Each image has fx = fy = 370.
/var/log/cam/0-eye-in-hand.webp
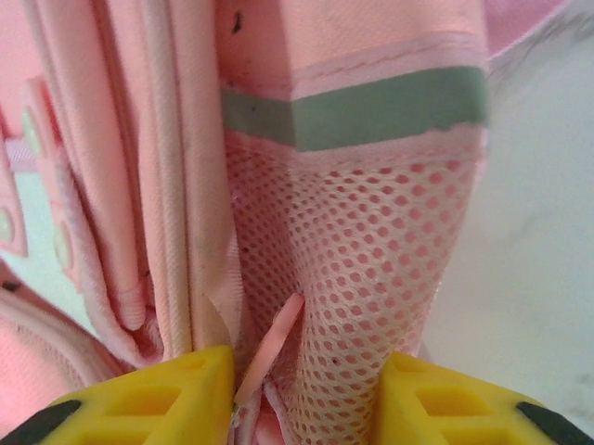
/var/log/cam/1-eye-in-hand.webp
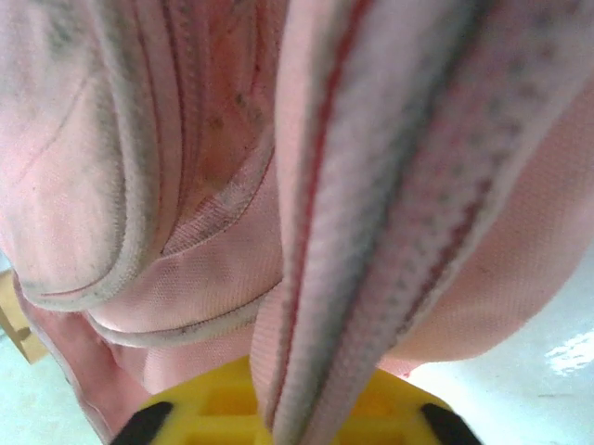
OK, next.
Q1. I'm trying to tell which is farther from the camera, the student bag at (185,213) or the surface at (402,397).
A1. The student bag at (185,213).

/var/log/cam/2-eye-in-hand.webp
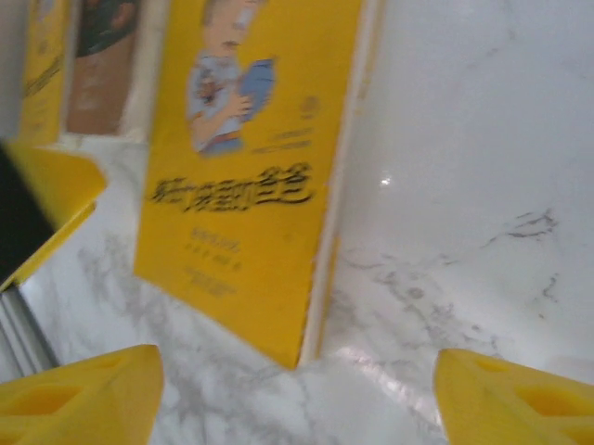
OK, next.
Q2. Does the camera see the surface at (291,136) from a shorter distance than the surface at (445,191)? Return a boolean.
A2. False

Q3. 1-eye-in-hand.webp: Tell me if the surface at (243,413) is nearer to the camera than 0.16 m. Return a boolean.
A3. True

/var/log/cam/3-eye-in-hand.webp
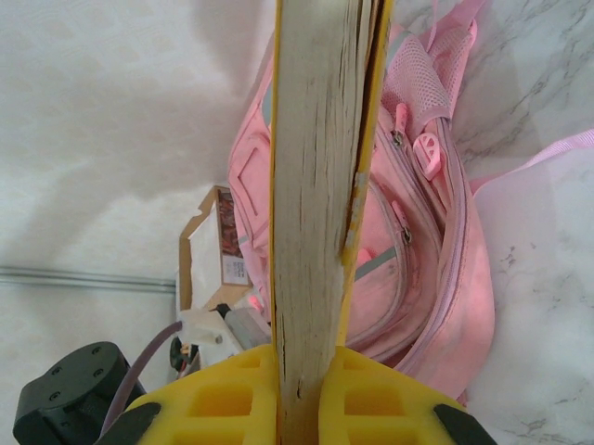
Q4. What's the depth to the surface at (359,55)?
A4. 0.067 m or so.

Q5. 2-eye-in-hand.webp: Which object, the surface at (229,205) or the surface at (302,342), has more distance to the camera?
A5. The surface at (229,205) is further.

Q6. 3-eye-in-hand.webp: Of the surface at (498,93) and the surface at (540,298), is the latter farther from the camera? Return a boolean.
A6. False

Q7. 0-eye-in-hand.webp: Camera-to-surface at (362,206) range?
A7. It's about 0.064 m away.

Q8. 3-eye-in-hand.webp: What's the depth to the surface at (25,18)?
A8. The surface at (25,18) sits about 0.384 m away.

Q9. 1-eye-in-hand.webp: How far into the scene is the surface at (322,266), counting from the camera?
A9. About 0.055 m from the camera.

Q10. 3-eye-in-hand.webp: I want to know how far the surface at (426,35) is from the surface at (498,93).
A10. Close to 0.104 m.

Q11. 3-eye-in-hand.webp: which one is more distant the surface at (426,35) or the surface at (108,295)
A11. Farther: the surface at (108,295)

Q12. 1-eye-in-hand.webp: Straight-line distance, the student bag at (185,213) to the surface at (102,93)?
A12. approx 0.032 m

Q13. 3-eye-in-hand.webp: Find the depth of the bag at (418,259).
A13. Maybe 0.303 m.

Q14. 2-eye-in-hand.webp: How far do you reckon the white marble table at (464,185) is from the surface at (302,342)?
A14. Somewhere around 0.084 m.

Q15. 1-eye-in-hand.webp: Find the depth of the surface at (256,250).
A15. Approximately 0.084 m.

